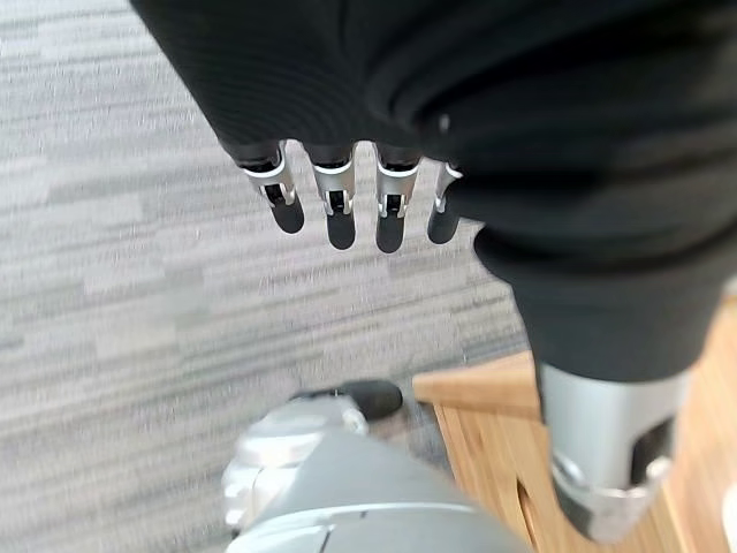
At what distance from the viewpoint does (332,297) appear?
0.59 m

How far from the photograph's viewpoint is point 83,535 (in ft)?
1.57

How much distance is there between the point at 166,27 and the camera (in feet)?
0.20

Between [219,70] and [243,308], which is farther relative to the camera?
[243,308]

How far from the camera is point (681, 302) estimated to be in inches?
2.10

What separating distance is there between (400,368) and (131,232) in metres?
0.48

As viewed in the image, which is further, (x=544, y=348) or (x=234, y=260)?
(x=234, y=260)

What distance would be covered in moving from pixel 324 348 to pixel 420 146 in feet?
1.70

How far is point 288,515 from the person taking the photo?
0.16 metres

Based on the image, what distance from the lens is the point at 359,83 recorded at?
6.5cm

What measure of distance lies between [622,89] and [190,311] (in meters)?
0.60

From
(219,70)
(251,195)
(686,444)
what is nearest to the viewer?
(219,70)

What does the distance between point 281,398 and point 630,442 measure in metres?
0.53

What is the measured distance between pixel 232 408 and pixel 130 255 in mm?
287

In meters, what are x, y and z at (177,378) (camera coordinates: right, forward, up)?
(-0.291, 0.533, -0.119)

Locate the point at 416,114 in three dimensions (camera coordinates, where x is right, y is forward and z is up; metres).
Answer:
(0.007, 0.063, 0.032)

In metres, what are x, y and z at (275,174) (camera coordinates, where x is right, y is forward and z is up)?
(-0.040, 0.146, 0.050)

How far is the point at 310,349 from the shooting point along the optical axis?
1.854 ft

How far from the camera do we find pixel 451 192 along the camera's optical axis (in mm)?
70

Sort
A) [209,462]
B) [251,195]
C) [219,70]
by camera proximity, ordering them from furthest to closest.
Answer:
[251,195]
[209,462]
[219,70]

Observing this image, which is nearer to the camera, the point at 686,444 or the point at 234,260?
the point at 686,444

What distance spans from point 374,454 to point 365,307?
395 mm

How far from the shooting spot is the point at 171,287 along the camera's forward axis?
1.839ft
